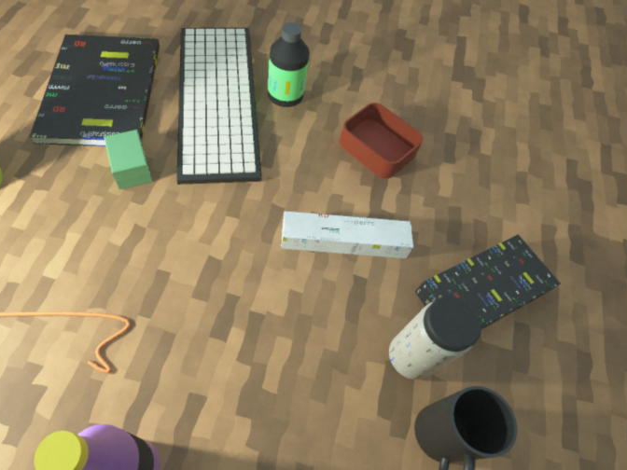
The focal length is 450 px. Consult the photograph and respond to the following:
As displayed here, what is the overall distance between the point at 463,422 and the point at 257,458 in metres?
0.252

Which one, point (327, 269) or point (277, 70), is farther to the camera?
point (277, 70)

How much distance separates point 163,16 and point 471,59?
611 millimetres

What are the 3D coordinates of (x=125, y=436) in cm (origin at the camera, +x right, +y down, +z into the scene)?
(-16.4, 17.6, 38.1)

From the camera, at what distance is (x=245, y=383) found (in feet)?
1.812

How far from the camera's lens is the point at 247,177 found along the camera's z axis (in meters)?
0.689

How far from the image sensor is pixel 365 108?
0.756 meters

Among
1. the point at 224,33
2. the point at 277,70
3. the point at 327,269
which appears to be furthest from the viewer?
the point at 224,33

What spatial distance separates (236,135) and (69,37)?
383mm

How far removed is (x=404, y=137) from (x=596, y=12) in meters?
0.622

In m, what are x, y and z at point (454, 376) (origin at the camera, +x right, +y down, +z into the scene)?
(0.179, 0.181, 0.593)

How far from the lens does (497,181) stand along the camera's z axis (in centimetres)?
76.3

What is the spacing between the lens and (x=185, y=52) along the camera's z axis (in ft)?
2.633

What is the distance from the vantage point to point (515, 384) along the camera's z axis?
1.964ft

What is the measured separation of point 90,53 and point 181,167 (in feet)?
1.009

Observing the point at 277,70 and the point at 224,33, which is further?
the point at 224,33

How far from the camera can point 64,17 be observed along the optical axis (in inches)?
32.94

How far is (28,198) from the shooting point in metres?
0.637

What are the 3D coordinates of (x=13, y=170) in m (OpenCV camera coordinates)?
(-0.460, -0.100, 0.657)

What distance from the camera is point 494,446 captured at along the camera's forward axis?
48.2 cm

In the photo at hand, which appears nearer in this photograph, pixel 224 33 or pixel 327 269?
pixel 327 269

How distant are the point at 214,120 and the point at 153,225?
20.8 cm

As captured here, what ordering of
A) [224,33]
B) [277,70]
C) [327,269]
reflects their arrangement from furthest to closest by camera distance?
[224,33] → [277,70] → [327,269]
